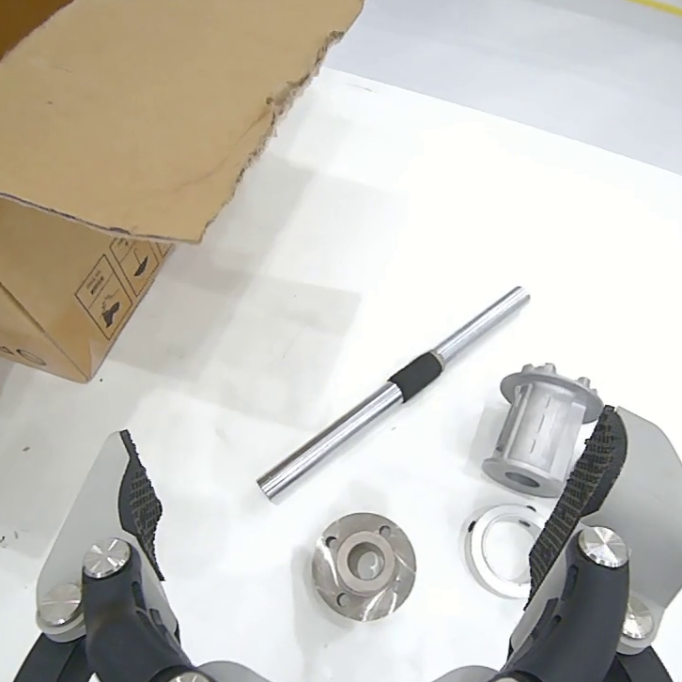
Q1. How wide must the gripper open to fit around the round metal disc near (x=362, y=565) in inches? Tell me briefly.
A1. I'd put it at 2.2 in.

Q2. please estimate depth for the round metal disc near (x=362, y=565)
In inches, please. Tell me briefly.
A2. 9.5 in from the camera.

